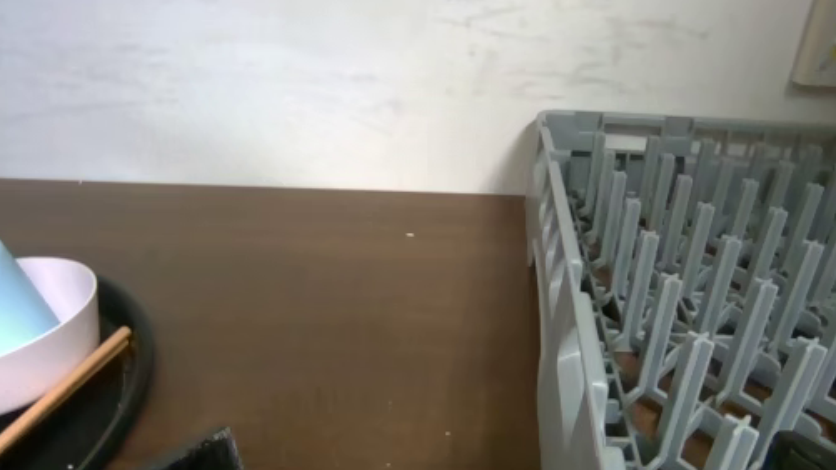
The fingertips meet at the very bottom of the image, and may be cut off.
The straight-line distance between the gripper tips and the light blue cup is 34.6 centimetres.
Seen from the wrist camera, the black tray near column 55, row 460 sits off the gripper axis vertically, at 14.5 centimetres down.
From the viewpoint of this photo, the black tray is 28.4 centimetres away.
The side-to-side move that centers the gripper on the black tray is 23.3 centimetres to the left.
